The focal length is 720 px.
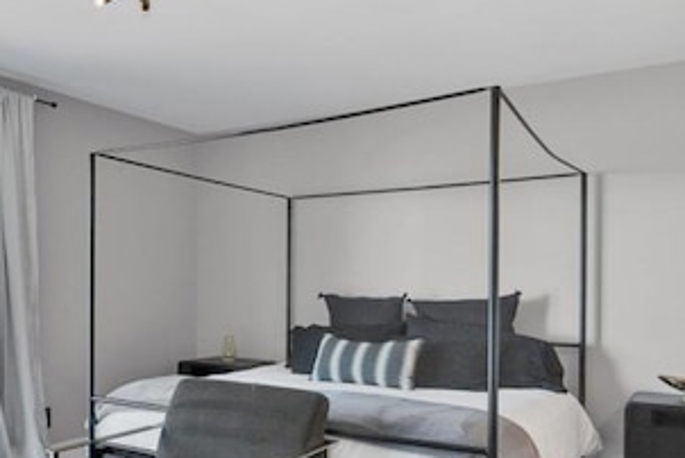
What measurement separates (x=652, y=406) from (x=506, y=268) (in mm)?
1209

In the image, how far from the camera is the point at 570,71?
4.64 meters

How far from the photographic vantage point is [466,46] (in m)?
4.07

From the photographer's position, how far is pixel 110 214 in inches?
194

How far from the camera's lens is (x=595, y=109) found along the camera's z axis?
186 inches

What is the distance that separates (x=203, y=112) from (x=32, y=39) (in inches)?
67.6

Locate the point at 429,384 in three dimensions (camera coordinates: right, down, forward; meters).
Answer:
(0.46, 0.87, 4.12)

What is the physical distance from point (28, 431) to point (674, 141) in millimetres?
4003

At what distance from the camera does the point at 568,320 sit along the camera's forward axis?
15.1ft

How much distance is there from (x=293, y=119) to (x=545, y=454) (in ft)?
9.99

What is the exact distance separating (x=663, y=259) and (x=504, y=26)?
1.65 meters

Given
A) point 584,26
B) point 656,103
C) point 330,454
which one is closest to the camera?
point 330,454

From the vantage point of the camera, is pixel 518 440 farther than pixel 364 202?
No

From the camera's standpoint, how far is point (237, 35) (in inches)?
146

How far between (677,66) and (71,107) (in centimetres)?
355

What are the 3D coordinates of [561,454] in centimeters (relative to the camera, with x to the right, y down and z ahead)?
(99, 106, 353)

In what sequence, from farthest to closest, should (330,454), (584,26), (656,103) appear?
1. (656,103)
2. (584,26)
3. (330,454)

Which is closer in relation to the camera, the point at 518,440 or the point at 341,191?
the point at 518,440

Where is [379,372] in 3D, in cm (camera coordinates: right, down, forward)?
(19, 80, 406)

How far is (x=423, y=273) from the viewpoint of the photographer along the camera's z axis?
4.99 meters

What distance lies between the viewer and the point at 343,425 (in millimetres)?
3076

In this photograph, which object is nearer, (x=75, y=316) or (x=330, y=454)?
(x=330, y=454)

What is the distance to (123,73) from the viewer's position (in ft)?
13.7
